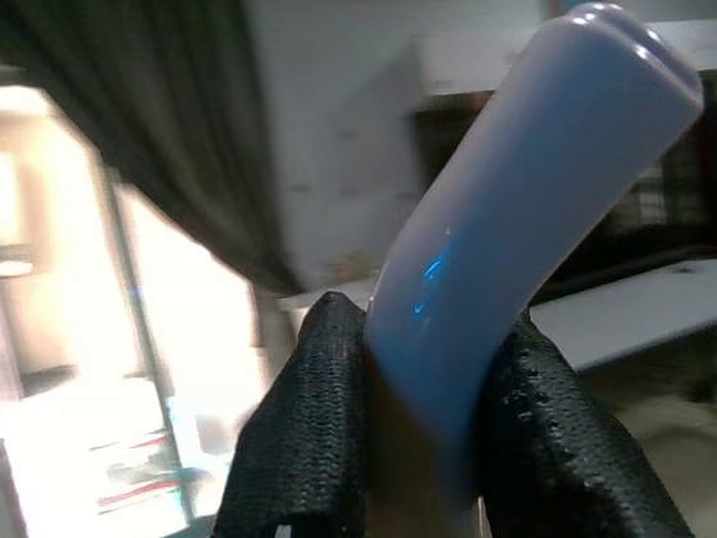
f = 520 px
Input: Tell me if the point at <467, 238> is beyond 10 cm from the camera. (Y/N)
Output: N
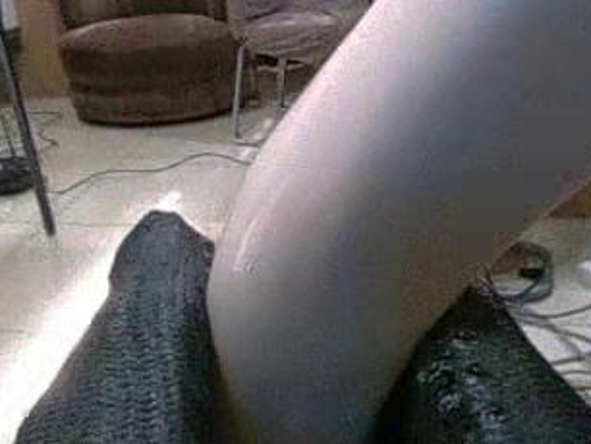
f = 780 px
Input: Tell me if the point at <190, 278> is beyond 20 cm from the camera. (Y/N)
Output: N
